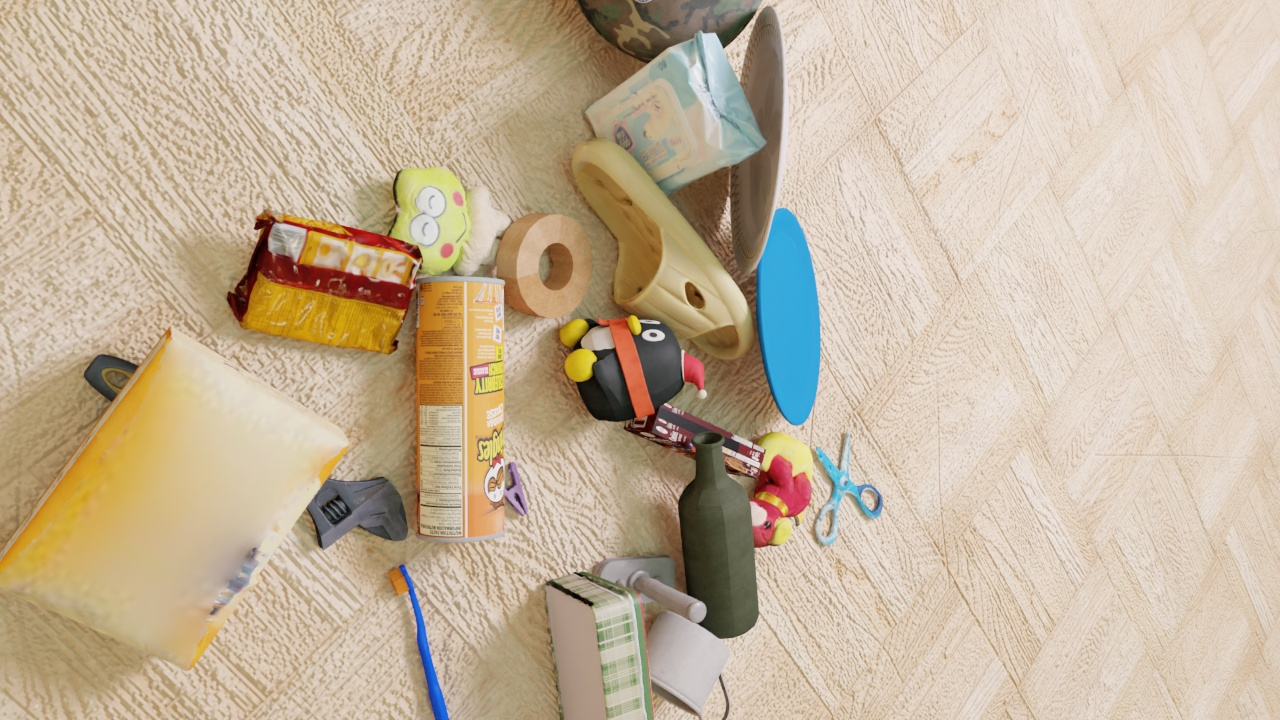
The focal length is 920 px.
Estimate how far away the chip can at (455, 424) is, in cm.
77.6
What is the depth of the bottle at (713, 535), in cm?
89.9
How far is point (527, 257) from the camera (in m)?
0.818
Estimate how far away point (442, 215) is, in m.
0.765
